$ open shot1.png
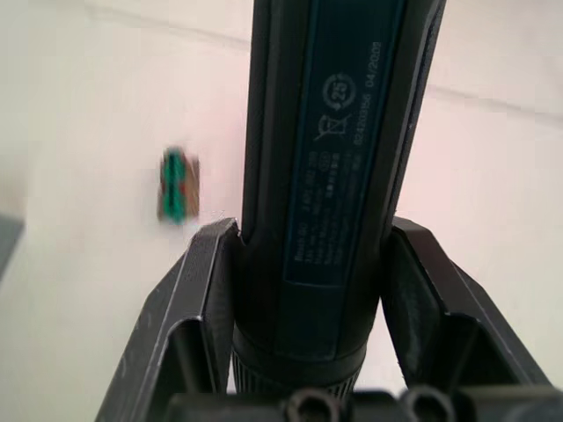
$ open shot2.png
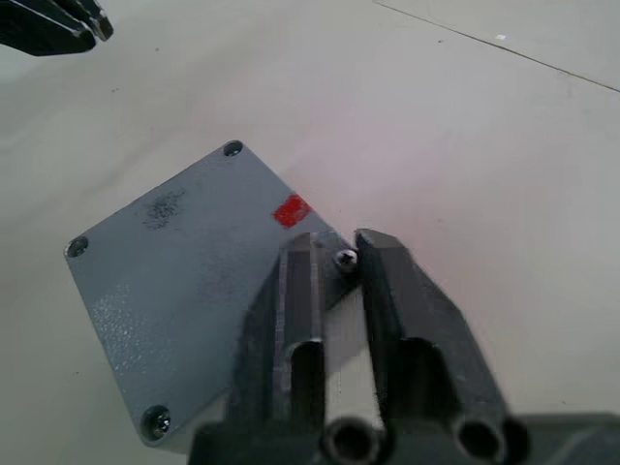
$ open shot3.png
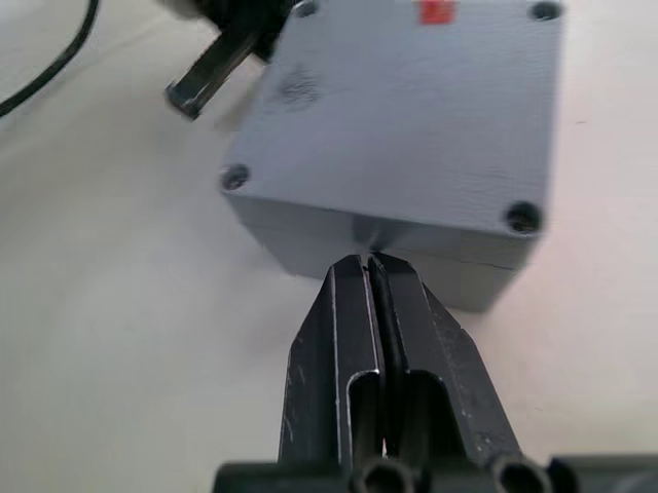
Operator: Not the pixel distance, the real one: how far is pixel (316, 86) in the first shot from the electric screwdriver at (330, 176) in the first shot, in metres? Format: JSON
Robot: {"estimate_m": 0.016}
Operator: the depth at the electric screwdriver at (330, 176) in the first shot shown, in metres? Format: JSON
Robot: {"estimate_m": 0.064}
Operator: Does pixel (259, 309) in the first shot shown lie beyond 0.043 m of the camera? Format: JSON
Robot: {"estimate": true}
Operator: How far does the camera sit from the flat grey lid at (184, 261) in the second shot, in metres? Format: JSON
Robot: {"estimate_m": 0.112}
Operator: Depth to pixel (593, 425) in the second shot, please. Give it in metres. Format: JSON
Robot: {"estimate_m": 0.052}
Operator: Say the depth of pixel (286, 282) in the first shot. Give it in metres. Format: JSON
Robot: {"estimate_m": 0.073}
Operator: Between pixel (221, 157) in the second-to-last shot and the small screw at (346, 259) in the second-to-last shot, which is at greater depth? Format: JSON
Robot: {"estimate": "pixel (221, 157) in the second-to-last shot"}
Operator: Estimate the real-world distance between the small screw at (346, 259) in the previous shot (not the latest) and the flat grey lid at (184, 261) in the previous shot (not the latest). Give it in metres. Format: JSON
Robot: {"estimate_m": 0.048}
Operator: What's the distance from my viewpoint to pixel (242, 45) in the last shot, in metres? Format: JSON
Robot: {"estimate_m": 0.148}
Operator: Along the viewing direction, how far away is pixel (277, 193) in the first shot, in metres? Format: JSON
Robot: {"estimate_m": 0.068}
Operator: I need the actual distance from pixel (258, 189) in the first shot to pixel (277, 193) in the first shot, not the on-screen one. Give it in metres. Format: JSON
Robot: {"estimate_m": 0.005}
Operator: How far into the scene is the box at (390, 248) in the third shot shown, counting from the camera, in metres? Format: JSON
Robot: {"estimate_m": 0.097}
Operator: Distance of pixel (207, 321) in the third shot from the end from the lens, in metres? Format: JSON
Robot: {"estimate_m": 0.060}
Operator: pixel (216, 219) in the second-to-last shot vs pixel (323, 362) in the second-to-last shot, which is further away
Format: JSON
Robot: {"estimate": "pixel (216, 219) in the second-to-last shot"}
